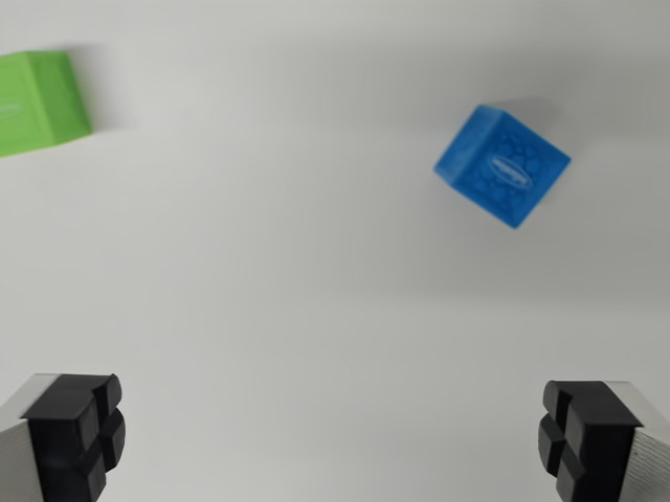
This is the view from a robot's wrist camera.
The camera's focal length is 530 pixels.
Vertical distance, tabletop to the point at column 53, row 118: 4.2 cm
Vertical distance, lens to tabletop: 37.3 cm
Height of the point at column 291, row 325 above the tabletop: 0.0 cm
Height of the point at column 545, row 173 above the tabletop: 4.9 cm
